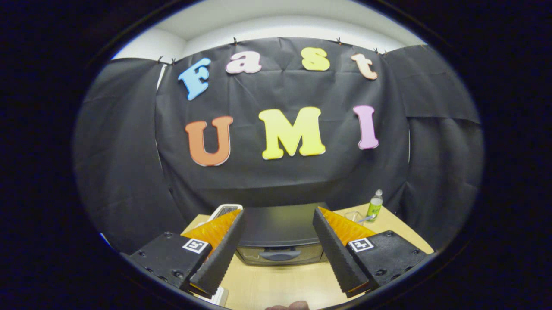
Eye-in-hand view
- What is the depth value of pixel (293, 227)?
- 374 mm
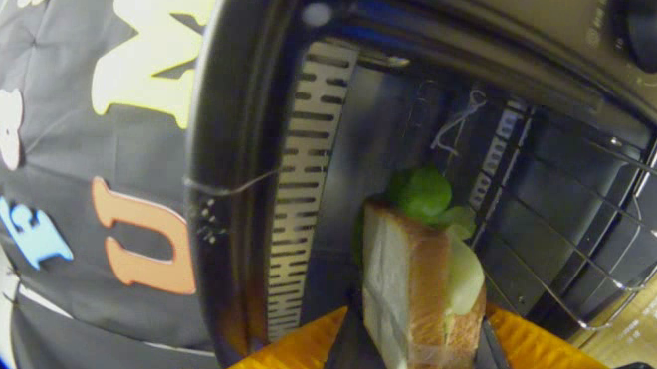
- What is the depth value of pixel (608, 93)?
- 63 mm
